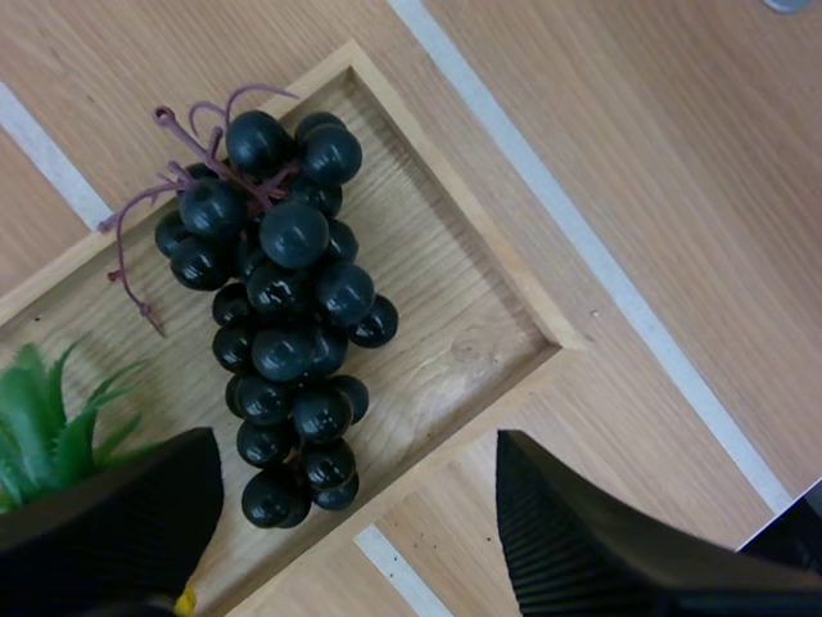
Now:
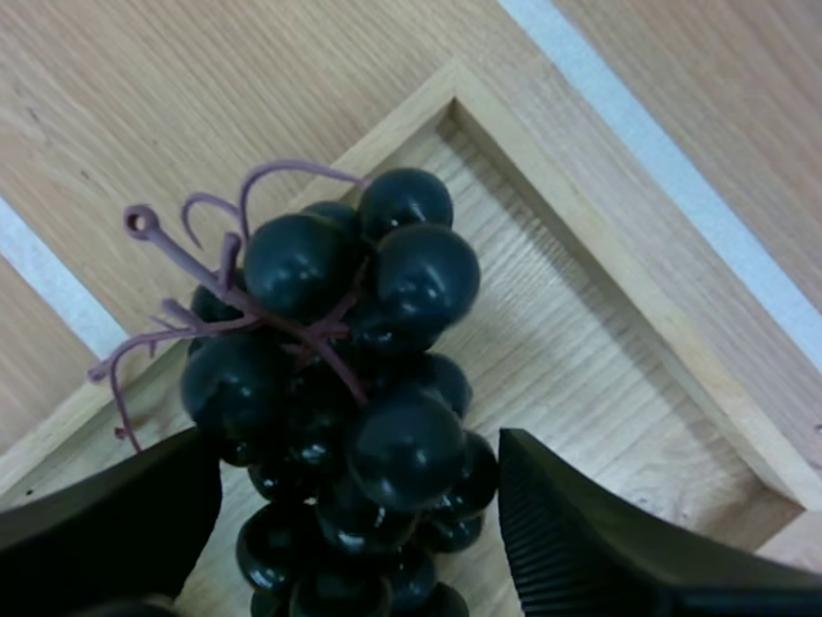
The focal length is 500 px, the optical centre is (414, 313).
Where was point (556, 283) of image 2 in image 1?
[417, 197]
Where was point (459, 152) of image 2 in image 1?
[356, 104]
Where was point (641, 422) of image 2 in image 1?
[470, 295]
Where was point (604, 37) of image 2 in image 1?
[461, 38]
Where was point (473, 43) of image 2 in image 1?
[373, 33]
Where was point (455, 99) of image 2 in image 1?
[351, 67]
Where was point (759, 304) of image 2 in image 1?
[557, 226]
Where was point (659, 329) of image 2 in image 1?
[475, 225]
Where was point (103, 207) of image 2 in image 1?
[102, 124]
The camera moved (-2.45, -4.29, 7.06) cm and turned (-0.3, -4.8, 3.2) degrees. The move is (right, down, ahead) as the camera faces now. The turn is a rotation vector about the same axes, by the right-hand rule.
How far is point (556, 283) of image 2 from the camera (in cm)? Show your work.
In image 1: (417, 197)
Lens distortion: small
Corrected for the turn = (417, 197) rotated by (0.3, 4.8, -3.2) degrees = (452, 193)
Disparity in x = 452 - 556 = -104 px
Pixels from centre = 452 - 414 = 38 px
Depth = (focal length * move right - pixels from centre * move ahead) / disparity = (500 * (-2.45) - 38 * 7.06) / (-104) = (-1225 - 268.28) / (-104) = -1493.28 / (-104) = 14.4 cm
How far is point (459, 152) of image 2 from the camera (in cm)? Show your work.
In image 1: (356, 104)
Lens distortion: small
Corrected for the turn = (356, 104) rotated by (0.3, 4.8, -3.2) degrees = (386, 105)
Disparity in x = 386 - 459 = -73 px
Pixels from centre = 386 - 414 = -28 px
Depth = (focal length * move right - pixels from centre * move ahead) / disparity = (500 * (-2.45) - (-28) * 7.06) / (-73) = (-1225 - (-197.68)) / (-73) = -1027.32 / (-73) = 14.1 cm
